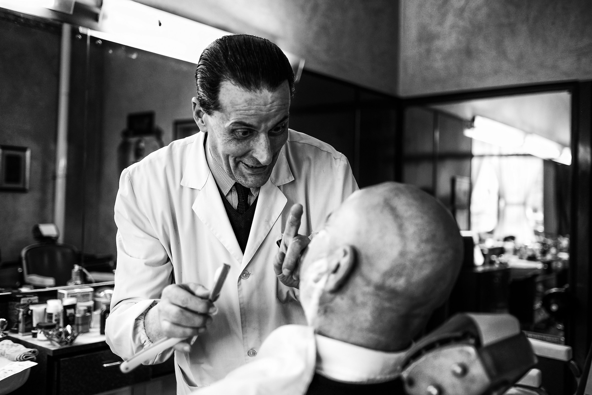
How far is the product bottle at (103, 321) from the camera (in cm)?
207.0
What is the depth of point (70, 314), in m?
2.06
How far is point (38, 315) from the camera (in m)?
2.03
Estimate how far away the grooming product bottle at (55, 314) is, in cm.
205.0
